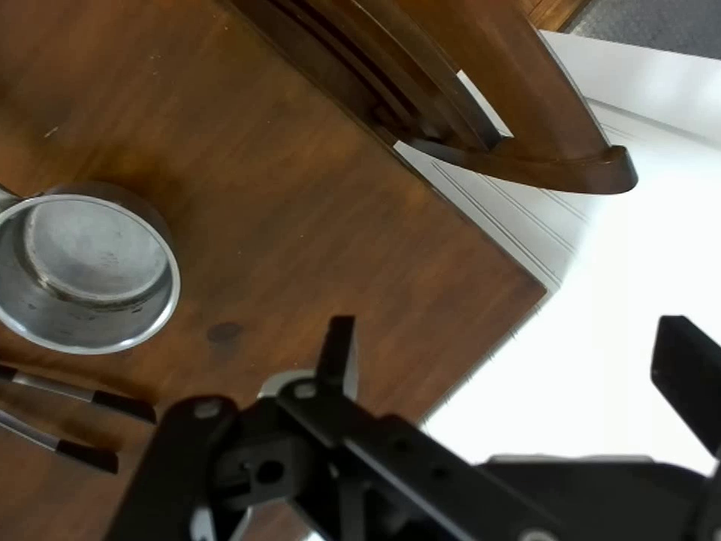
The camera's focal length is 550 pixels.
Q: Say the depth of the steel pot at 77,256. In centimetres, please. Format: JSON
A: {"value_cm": 55.6}
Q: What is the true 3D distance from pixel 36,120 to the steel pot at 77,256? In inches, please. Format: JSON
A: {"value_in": 5.1}
